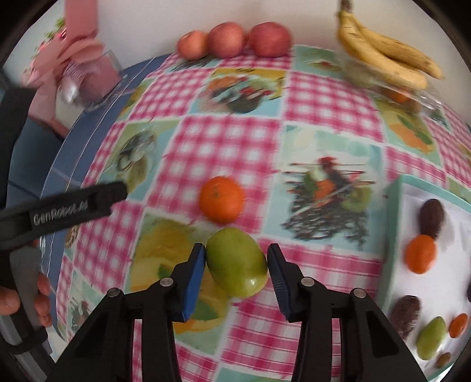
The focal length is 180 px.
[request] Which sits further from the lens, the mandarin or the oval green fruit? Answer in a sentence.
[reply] My answer is the mandarin.
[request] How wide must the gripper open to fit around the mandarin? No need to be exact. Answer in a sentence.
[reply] It's about 4 centimeters across.
